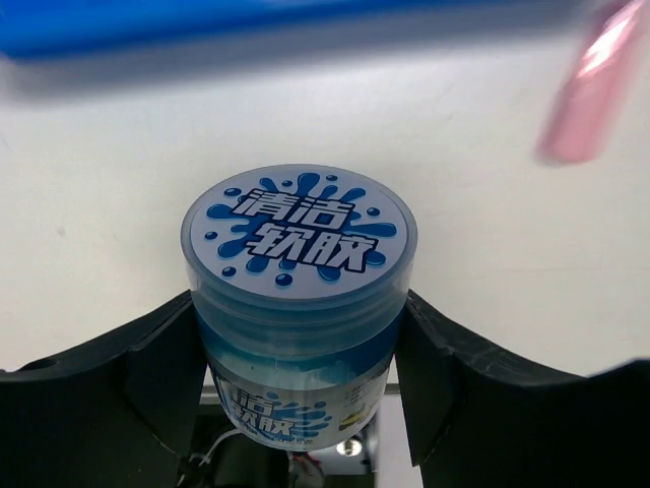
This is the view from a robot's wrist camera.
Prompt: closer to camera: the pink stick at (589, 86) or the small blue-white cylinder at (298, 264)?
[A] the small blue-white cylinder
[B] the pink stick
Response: A

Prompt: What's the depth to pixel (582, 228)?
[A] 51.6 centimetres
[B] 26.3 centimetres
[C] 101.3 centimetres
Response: B

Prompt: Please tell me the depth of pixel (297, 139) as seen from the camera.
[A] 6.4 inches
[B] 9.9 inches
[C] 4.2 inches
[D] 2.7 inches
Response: B

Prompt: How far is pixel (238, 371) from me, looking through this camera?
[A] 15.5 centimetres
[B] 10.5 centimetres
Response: B

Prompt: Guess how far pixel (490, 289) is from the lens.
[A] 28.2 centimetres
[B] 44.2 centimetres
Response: A

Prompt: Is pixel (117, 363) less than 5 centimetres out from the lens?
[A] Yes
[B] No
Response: B

